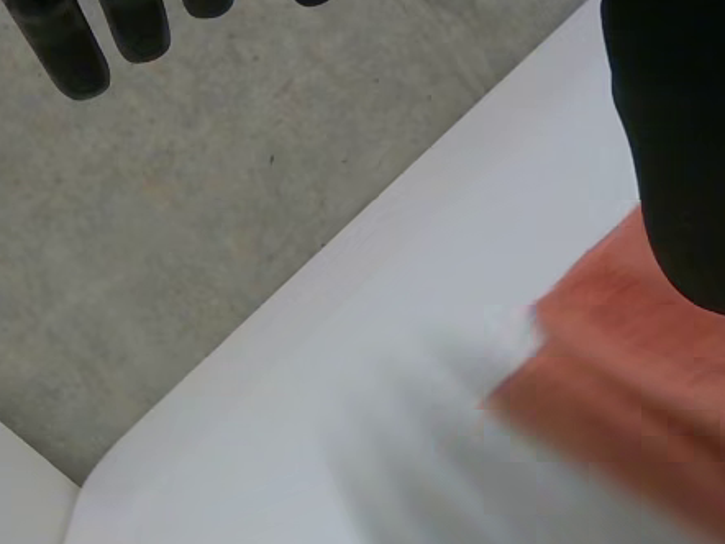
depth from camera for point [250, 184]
621 mm
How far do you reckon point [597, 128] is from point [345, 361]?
221 mm
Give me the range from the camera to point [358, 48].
621 mm
